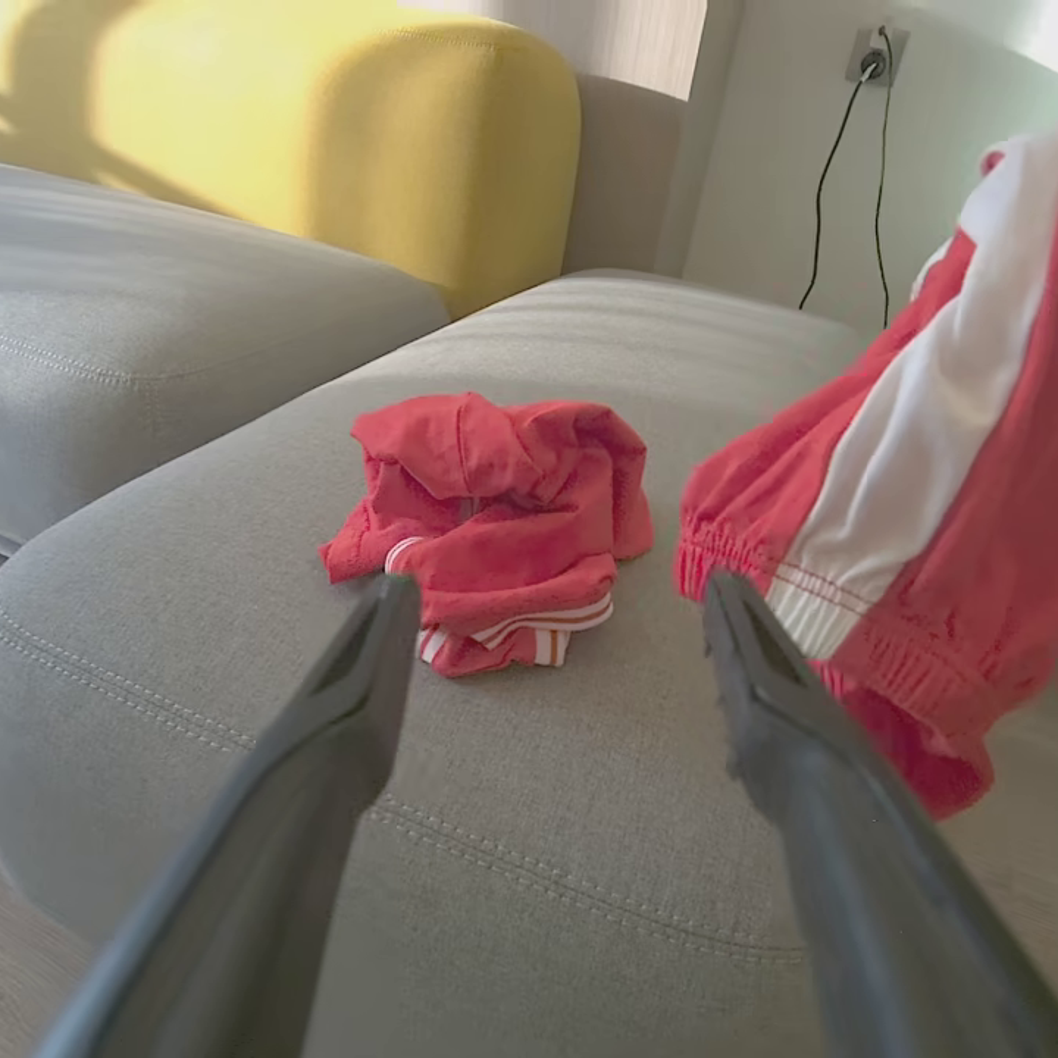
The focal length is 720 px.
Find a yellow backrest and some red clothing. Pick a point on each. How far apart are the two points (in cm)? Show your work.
Yellow backrest: pixel (359, 122), depth ≈ 100.8 cm
Red clothing: pixel (503, 512), depth ≈ 37.0 cm
Gap in the image plane ≈ 60.9 cm
Depth gap = 100.8 − 37.0 = 63.8 cm
Distance = √(gap in the image plane² + depth gap²) = √(60.9² + 63.8²) = 88.2 cm
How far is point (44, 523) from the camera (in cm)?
72.5
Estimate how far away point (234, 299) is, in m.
0.778
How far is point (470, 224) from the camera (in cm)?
102.6
